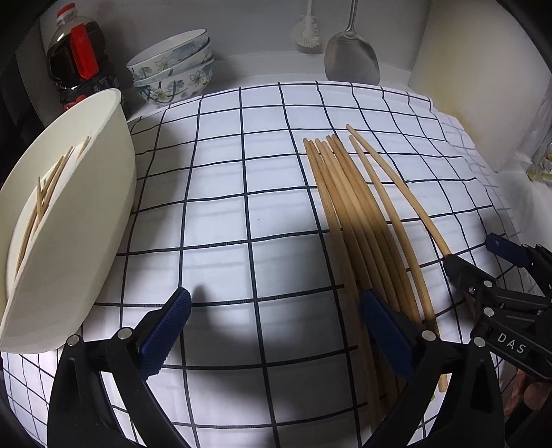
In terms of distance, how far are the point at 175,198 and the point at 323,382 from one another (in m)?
0.165

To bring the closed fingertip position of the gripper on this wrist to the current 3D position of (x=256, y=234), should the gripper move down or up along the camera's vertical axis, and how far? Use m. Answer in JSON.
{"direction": "up", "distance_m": 0.032}

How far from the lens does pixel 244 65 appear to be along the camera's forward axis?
274mm

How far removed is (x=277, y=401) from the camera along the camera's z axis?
0.290 feet

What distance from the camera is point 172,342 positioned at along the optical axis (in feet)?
0.264

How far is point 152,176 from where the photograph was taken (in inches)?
6.61

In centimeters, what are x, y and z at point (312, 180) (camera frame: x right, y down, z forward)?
(2.9, -4.0, 16.4)

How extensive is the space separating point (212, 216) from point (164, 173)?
2.91 inches

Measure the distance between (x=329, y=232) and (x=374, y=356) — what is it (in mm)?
86

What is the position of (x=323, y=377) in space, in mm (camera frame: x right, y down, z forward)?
(27, 82, 95)

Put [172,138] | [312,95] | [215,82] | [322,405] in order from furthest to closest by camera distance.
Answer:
[215,82]
[312,95]
[172,138]
[322,405]

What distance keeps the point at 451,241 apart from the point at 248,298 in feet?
0.559

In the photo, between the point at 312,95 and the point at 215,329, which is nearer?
the point at 215,329

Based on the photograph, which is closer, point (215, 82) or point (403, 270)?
point (403, 270)

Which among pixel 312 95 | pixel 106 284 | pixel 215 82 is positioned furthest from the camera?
pixel 215 82

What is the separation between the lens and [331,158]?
0.172m

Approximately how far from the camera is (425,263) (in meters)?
0.129

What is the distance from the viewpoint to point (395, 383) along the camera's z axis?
8.7cm

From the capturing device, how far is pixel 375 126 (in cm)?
20.7

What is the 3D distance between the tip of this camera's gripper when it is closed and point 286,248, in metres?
0.024

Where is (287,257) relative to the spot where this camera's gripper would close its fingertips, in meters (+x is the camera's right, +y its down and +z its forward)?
(0.008, -0.018, 0.002)

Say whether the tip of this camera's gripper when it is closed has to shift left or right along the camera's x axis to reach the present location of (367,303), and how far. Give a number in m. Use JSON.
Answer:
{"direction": "right", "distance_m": 0.049}

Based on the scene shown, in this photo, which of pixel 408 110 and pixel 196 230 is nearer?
pixel 196 230

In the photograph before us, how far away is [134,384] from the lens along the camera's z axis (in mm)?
39

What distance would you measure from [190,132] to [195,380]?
21.9 cm

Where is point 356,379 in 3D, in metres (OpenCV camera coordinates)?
(0.046, 0.086, 0.093)

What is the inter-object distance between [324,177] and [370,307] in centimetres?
10.6
